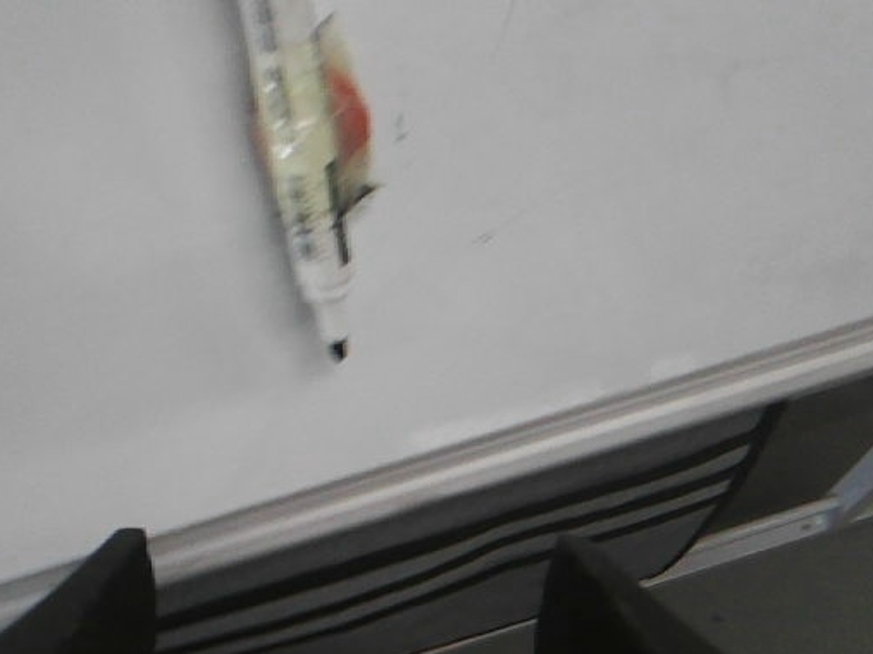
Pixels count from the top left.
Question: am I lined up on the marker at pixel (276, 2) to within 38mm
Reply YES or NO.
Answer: NO

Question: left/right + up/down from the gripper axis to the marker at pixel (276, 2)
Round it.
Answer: left 1in, then up 3in

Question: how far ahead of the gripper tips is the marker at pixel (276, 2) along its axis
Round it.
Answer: ~5in

